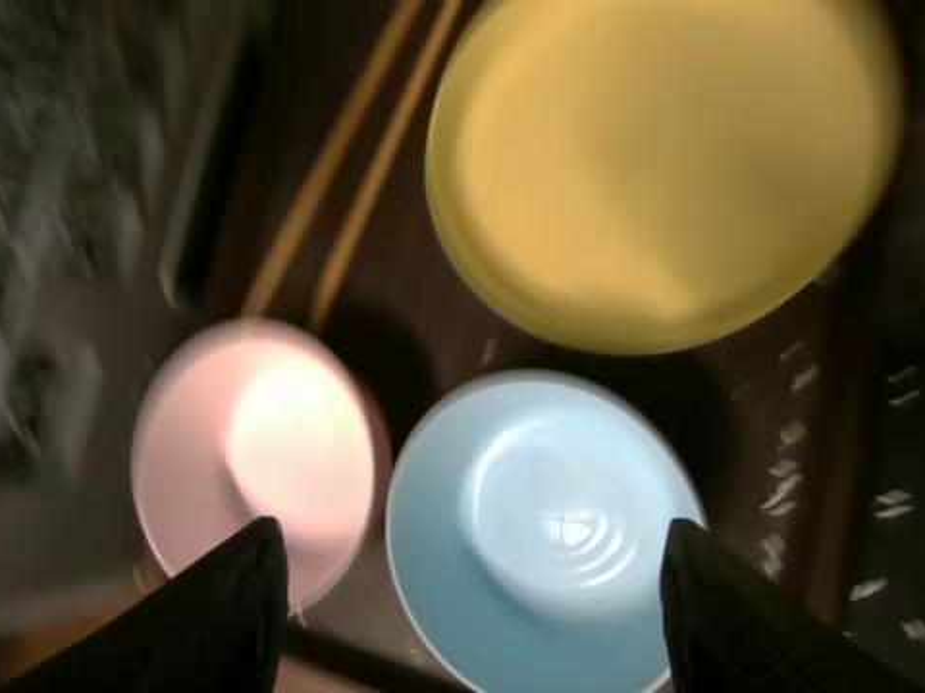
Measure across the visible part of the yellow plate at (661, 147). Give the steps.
True size: about 18.7 cm
Opposite edges: (426, 177), (885, 177)
Size in pixels = 885 - 426 = 459 px
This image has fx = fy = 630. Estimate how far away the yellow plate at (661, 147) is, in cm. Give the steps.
Depth = focal length * true size / size in pixels = 630 * 18.7 / 459 = 25.7 cm
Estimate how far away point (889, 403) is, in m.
0.242
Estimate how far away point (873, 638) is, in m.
0.235
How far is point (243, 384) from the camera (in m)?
0.300
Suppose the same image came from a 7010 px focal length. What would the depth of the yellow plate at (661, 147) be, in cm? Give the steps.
Depth = focal length * true size / size in pixels = 7010 * 18.7 / 459 = 285.6 cm
